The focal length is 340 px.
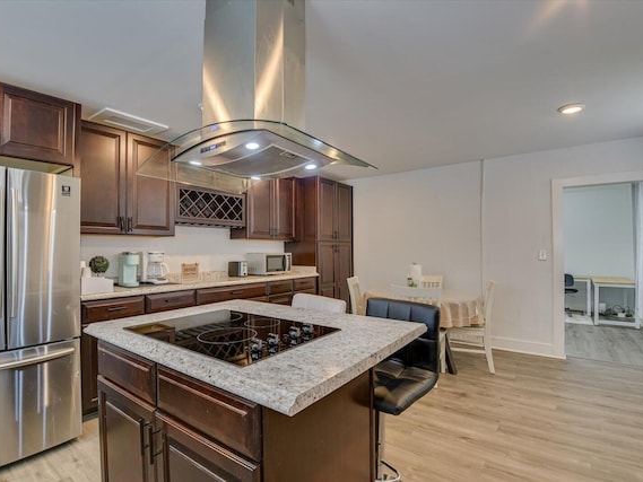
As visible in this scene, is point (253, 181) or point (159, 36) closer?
point (159, 36)

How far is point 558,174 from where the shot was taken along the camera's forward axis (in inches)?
152

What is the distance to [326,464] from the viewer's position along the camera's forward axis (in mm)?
1128

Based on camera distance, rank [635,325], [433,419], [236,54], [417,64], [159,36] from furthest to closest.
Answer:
[635,325], [433,419], [417,64], [159,36], [236,54]

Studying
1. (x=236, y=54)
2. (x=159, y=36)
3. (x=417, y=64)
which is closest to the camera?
(x=236, y=54)

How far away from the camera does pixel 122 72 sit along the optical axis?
2068mm

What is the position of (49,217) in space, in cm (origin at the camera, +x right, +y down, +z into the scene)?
(-173, -15, 212)

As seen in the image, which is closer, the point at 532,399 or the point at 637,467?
the point at 637,467

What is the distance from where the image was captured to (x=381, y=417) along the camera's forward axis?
1.63 metres

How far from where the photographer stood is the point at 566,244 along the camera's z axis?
6111 millimetres

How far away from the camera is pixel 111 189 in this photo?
2.80 meters

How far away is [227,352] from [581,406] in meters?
2.93

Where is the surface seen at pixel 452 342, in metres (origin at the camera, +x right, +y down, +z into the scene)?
(1.51, 1.17, 3.95)

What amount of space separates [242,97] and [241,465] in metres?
1.29

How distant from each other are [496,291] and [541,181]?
1.39 meters

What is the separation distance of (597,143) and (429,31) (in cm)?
307

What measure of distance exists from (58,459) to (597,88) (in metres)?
4.28

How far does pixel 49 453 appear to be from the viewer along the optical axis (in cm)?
213

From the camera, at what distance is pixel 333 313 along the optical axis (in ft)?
6.08

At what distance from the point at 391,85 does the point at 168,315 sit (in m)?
2.01

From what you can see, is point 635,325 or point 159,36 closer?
point 159,36

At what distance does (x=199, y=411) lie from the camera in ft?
3.43

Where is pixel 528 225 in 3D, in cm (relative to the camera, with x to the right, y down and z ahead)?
(241, -19, 402)
